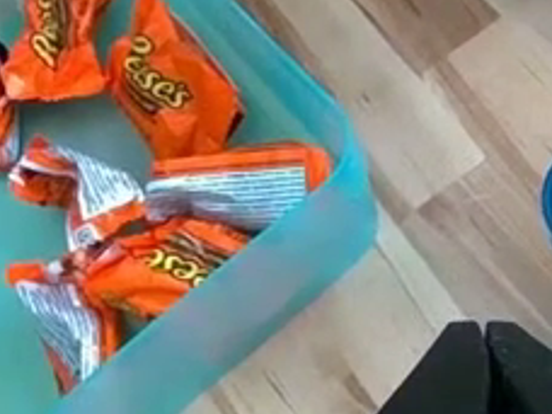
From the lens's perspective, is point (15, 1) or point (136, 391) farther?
point (15, 1)

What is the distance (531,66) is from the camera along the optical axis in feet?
1.002

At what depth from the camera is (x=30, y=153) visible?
34.6cm

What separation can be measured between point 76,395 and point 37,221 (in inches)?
5.18

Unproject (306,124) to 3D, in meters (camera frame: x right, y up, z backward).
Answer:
(0.014, 0.034, -0.326)

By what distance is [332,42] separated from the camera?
1.142 ft

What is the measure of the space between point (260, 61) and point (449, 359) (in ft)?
0.827

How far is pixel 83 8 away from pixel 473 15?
0.179 m

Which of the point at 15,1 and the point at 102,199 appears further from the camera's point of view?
the point at 15,1

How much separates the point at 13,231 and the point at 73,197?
6.4cm

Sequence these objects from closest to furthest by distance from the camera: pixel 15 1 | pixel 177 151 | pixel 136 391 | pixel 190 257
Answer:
pixel 136 391
pixel 190 257
pixel 177 151
pixel 15 1

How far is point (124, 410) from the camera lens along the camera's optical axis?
10.87 inches

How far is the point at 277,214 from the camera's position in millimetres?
302

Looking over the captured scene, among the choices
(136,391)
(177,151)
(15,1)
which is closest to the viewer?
(136,391)

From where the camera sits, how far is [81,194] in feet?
1.039

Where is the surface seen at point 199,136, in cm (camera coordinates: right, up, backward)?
(-2.9, 2.8, -32.9)

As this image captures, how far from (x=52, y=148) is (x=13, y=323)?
0.246ft

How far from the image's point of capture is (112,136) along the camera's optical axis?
372mm

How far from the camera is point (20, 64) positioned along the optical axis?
1.231 feet

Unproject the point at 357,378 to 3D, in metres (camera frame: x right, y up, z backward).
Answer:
(0.030, -0.062, -0.281)

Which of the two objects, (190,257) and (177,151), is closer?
(190,257)

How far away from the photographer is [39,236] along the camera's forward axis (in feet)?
1.192
